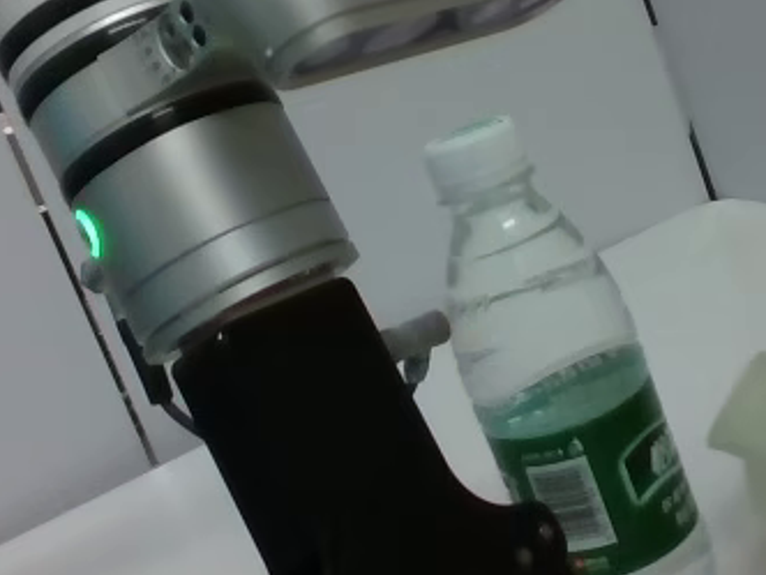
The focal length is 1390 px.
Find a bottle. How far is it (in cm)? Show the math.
Location: (564, 393)
Opposite edges: (477, 422), (645, 356)
Span in pixels = √((645 - 477)² + (422 - 356)²) = 180 px
True span ≈ 5.9 cm
Depth = focal length × true span / span in pixels = 1390 × 5.9 / 180 = 45.6 cm
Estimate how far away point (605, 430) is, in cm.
44.7
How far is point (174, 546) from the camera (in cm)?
70.3
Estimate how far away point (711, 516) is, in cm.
53.3
